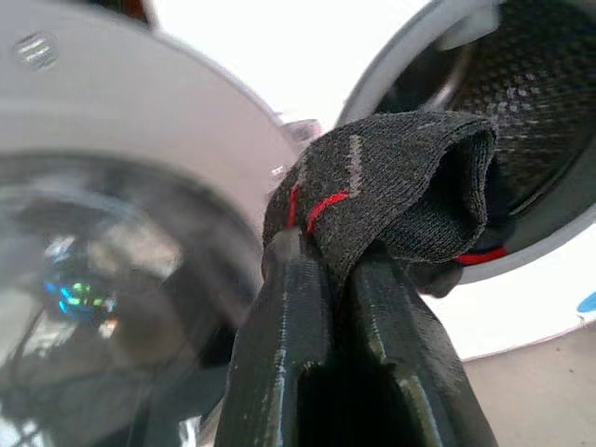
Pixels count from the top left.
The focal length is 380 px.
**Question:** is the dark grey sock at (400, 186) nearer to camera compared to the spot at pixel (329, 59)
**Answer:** yep

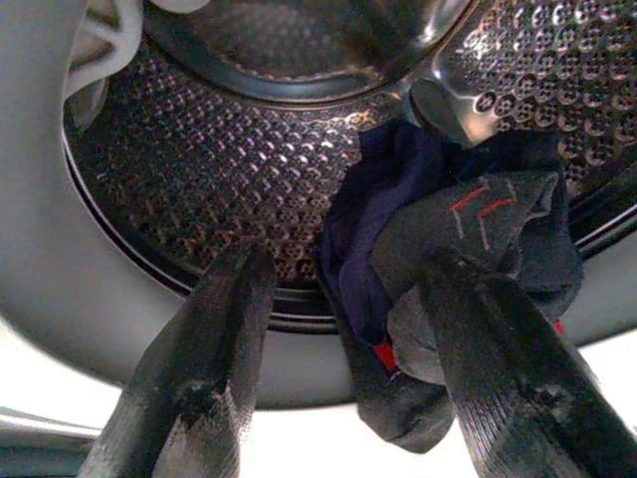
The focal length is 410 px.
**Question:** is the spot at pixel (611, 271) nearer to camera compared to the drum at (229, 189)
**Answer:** yep

